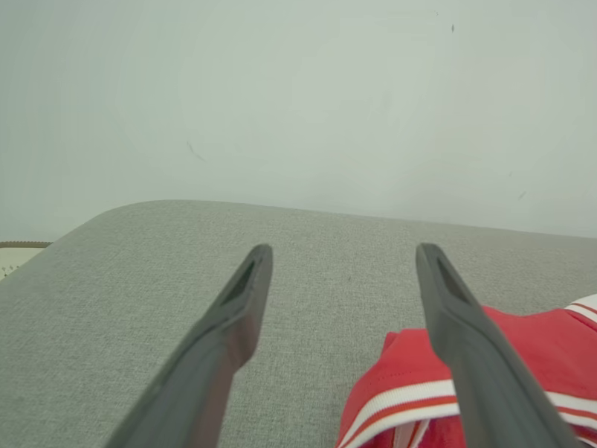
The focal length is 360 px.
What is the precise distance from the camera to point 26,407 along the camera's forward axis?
8.16 inches

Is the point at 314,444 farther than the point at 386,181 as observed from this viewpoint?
No

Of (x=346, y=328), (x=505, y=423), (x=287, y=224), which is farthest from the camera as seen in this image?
(x=287, y=224)

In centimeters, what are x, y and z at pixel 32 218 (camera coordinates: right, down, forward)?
(-48.4, -0.9, 69.8)

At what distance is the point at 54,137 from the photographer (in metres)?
0.632

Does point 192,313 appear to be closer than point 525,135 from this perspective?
Yes

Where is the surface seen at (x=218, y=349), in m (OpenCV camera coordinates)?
(-0.017, 0.026, 0.075)

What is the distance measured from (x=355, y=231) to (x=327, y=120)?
238mm

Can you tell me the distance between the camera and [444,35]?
503mm

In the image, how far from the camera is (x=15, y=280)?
0.331 meters

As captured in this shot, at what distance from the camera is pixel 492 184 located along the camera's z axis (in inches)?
22.54

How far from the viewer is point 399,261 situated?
0.338 metres

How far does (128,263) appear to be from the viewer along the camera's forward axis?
0.338m

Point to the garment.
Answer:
(578,379)

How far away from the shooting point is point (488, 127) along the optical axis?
1.772ft

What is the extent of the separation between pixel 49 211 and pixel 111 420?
611 millimetres

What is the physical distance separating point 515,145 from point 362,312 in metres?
0.449

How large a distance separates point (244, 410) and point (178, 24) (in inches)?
21.23
